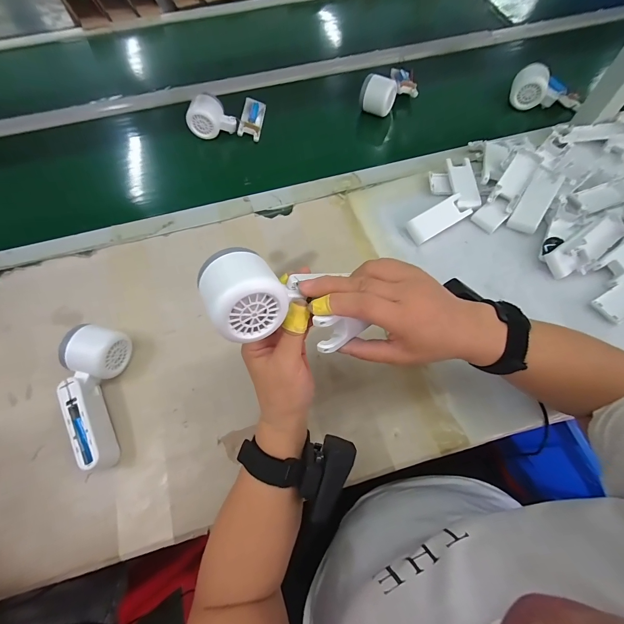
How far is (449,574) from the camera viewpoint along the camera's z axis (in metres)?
0.240

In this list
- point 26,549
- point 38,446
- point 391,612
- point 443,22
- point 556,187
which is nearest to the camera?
point 391,612

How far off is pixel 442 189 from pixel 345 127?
0.812ft

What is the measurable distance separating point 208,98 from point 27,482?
0.628 metres

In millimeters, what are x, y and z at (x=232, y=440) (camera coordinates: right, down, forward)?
(-93, 149, 362)

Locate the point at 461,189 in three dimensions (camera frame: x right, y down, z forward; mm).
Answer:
(231, -189, 484)

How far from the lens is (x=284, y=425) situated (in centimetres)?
27.5

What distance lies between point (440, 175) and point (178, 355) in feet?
1.561

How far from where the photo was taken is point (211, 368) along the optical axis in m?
0.401

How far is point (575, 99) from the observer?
0.550m

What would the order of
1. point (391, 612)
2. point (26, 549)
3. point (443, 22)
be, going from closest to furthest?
point (391, 612), point (26, 549), point (443, 22)

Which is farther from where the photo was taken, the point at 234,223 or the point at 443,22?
the point at 443,22

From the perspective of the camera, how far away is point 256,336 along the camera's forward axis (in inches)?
9.52

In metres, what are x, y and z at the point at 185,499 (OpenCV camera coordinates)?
(-0.137, 0.203, 0.338)

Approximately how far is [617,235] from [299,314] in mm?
470

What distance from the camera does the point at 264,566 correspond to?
0.909 feet

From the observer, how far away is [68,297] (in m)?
0.448

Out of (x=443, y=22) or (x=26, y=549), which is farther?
(x=443, y=22)

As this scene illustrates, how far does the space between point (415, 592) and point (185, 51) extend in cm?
123.2

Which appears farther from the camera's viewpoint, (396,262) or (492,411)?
(492,411)

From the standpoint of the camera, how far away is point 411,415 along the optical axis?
0.374 m

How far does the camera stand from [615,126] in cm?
51.2

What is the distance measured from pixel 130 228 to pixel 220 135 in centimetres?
24.5
